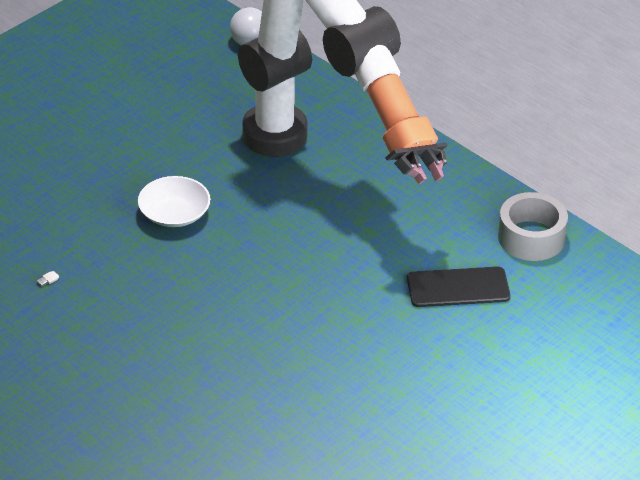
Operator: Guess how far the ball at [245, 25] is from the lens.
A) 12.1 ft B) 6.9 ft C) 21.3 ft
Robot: A) 12.1 ft
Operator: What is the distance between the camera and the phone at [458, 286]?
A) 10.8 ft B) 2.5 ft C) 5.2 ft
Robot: A) 10.8 ft
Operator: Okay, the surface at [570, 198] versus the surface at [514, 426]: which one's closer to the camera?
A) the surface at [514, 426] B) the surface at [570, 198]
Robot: A) the surface at [514, 426]
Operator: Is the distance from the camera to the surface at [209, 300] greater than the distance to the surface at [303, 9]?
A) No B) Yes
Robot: A) No
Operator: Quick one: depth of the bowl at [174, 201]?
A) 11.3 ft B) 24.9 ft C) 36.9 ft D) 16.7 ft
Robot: A) 11.3 ft
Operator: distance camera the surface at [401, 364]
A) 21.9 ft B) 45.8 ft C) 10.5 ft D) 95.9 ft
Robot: C) 10.5 ft
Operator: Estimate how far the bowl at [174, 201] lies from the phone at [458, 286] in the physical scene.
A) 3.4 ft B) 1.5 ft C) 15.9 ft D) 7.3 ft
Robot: B) 1.5 ft
